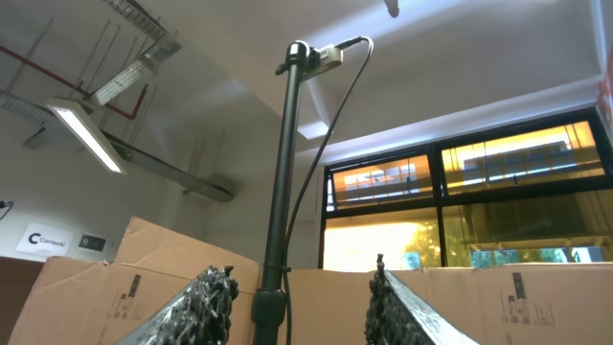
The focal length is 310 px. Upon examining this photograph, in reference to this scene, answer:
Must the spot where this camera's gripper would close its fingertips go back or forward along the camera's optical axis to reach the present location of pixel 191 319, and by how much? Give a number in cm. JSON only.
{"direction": "back", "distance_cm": 2.9}

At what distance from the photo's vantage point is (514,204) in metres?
2.48

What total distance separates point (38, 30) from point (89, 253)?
234.3cm

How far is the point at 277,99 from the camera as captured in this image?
272.8 centimetres

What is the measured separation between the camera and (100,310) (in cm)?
85.8

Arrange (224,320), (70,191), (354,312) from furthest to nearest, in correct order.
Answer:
(70,191)
(354,312)
(224,320)

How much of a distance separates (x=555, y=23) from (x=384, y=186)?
1.81m

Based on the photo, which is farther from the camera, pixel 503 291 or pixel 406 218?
pixel 406 218

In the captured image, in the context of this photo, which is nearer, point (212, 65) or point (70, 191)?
point (212, 65)

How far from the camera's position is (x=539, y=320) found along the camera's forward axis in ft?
2.53

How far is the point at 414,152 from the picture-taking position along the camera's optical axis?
120.11 inches

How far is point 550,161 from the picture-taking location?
2419 mm

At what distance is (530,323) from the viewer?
77.8cm

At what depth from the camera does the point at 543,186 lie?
93.73 inches

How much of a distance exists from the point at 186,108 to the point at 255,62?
1451 mm

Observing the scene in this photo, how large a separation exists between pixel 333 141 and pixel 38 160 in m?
3.14

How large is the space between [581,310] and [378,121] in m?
2.25

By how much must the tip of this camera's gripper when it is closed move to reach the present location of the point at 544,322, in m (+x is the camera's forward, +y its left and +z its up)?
(0.669, -0.598, -0.341)

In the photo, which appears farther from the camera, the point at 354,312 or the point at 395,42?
the point at 395,42

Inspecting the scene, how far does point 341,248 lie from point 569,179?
197.2 centimetres

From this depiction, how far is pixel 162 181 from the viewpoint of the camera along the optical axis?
4.29 m

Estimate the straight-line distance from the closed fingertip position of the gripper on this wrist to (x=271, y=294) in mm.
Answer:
203

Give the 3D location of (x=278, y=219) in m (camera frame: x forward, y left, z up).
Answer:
(0.316, 0.026, -0.049)

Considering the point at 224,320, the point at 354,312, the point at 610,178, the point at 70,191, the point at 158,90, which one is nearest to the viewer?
the point at 224,320

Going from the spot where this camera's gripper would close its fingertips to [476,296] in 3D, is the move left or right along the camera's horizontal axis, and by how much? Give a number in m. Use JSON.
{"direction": "right", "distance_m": 0.487}

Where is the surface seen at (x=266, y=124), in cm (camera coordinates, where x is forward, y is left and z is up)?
(370.3, 44.0, 55.9)

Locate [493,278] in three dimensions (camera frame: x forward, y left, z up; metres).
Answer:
(0.863, -0.532, -0.300)
